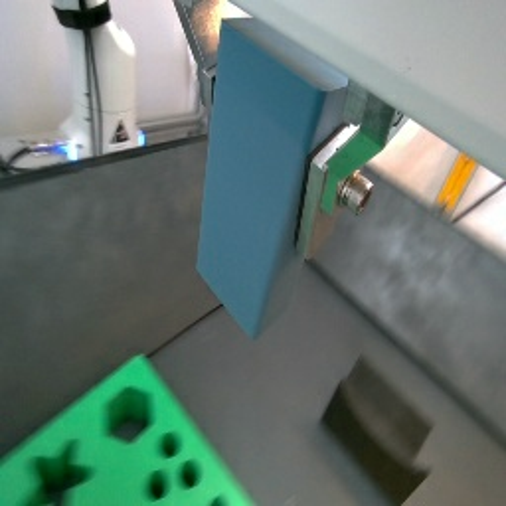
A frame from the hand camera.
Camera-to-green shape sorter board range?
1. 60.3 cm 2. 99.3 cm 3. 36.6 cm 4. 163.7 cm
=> 3. 36.6 cm
